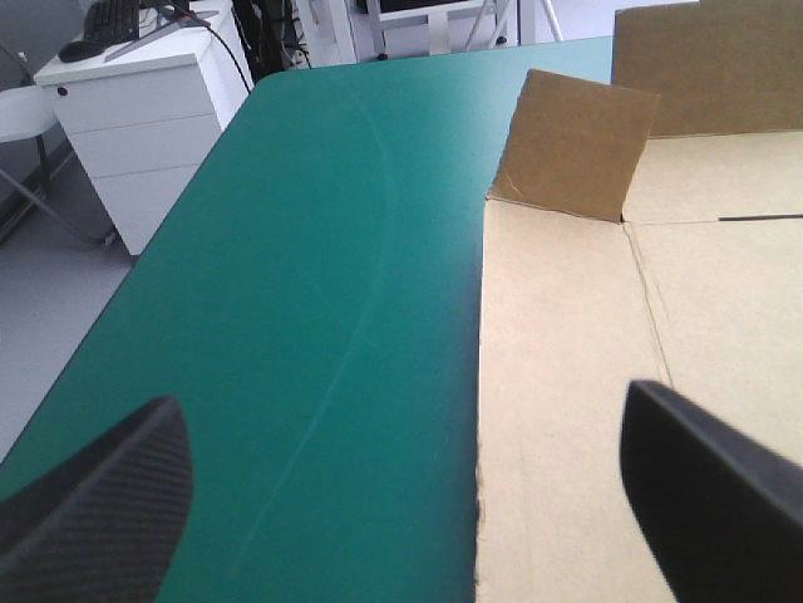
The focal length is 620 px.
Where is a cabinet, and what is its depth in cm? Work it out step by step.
Location: (151, 113)
Edge pixels: (80, 164), (248, 72)
Apparent size = √((248 − 80)² + (164 − 72)²) = 192 px
True size ≈ 52.7 cm
Distance from the camera = focal length × true size ÷ apparent size = 620 × 52.7 ÷ 192 = 170.2 cm
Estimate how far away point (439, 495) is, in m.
0.299
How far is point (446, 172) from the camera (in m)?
0.522
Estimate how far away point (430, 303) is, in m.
0.403
